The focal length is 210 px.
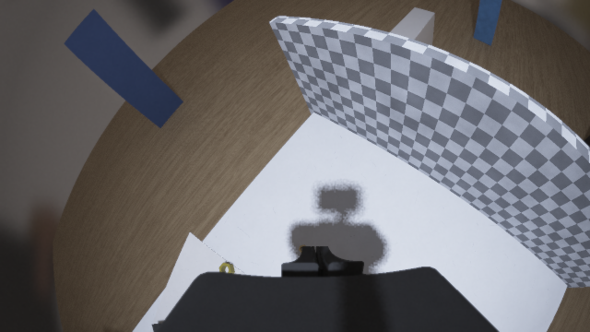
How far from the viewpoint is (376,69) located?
22.0 cm

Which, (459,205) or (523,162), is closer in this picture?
(523,162)

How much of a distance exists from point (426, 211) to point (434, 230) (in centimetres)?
3.4

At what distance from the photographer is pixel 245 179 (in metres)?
1.28

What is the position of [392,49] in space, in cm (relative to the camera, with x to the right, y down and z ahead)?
(9.8, -11.8, 17.8)

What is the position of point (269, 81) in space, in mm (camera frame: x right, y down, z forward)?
(-205, -683, 1630)

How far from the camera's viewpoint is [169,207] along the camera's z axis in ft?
4.64

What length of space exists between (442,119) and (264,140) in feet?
4.03

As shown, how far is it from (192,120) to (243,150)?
787 millimetres

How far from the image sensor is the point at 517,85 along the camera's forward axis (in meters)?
0.88

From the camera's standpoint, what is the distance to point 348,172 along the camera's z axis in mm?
371

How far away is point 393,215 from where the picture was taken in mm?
313

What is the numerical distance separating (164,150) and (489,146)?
213.8 centimetres

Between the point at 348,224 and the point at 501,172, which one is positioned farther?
the point at 348,224

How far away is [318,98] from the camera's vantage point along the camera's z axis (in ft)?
1.26

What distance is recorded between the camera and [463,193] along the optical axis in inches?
10.45

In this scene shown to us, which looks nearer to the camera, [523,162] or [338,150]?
[523,162]
